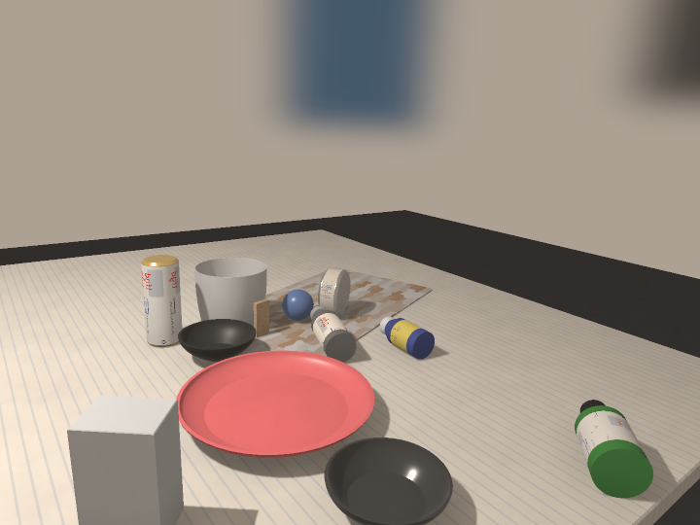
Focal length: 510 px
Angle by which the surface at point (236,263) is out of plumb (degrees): 1
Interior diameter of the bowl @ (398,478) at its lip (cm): 11.3
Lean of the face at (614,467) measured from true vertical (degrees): 0
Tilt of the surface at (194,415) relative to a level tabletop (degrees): 27
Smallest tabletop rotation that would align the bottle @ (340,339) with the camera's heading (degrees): 18
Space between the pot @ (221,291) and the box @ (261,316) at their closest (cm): 0.9
